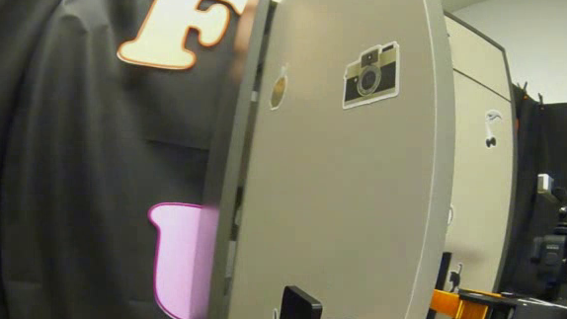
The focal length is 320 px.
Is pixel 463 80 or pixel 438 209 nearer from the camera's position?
pixel 438 209

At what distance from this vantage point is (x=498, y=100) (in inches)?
19.00

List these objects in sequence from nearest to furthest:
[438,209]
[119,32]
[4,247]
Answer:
[438,209] → [4,247] → [119,32]

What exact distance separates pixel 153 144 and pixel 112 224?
0.607 feet

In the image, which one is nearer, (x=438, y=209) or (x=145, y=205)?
(x=438, y=209)

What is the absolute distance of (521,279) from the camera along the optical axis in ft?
2.930

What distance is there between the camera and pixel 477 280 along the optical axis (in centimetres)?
42.0

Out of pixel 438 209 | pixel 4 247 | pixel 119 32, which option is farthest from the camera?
pixel 119 32

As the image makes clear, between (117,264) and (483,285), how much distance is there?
664 millimetres

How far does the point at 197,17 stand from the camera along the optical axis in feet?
2.020

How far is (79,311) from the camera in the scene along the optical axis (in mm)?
448

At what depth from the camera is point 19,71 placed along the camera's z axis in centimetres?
43.0

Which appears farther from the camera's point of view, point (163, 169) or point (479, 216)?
point (163, 169)

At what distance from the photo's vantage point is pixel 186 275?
0.528 metres

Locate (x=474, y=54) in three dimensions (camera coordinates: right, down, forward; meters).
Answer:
(0.352, -0.234, 0.481)

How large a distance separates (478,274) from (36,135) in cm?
83.1

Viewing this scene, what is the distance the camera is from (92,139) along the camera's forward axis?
503 mm

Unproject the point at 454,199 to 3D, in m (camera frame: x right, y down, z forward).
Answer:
(0.252, 0.057, 0.412)

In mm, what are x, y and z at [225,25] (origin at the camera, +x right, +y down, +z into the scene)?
(-120, -340, 632)

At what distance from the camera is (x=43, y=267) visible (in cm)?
43.0

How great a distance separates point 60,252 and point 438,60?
2.052ft

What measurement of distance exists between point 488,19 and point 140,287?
2.360m

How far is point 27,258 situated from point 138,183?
0.282m
